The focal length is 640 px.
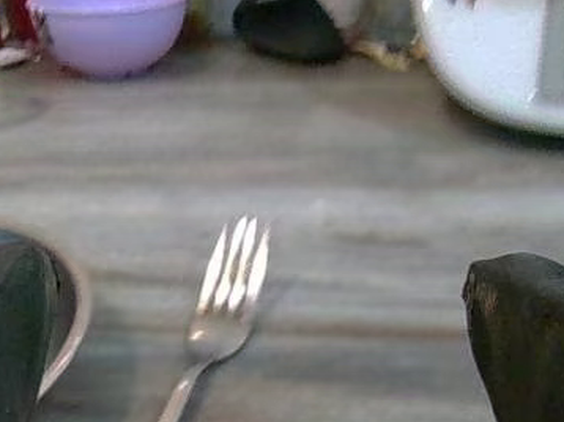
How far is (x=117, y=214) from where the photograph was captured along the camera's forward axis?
0.329 m

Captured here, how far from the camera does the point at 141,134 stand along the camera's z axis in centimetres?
43.8

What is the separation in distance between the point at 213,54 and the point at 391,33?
0.171 metres

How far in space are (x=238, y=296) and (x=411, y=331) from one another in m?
0.070

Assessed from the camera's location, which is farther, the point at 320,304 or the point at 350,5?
the point at 350,5

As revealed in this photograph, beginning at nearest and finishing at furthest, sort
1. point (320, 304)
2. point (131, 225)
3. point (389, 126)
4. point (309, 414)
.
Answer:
point (309, 414)
point (320, 304)
point (131, 225)
point (389, 126)

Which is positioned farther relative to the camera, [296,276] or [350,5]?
[350,5]

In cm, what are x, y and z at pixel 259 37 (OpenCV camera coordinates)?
(-2.3, -15.9, 60.6)

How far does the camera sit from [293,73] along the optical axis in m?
0.573

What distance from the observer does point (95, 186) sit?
1.189ft

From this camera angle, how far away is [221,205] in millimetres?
342

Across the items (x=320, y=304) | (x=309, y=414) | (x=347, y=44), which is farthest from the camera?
(x=347, y=44)

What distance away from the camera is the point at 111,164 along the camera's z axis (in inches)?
15.42

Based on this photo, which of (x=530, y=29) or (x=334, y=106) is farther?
(x=334, y=106)

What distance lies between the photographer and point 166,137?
0.435m

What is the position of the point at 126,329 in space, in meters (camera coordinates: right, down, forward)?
(-0.060, 0.046, 0.242)

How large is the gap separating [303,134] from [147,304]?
21.4 cm

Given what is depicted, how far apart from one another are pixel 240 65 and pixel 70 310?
424 millimetres

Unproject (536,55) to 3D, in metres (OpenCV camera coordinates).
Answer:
(0.150, -0.092, 0.412)

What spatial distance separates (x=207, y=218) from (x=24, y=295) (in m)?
0.245

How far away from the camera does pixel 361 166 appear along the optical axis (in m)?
0.394

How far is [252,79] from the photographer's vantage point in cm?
56.0

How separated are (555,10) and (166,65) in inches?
12.94
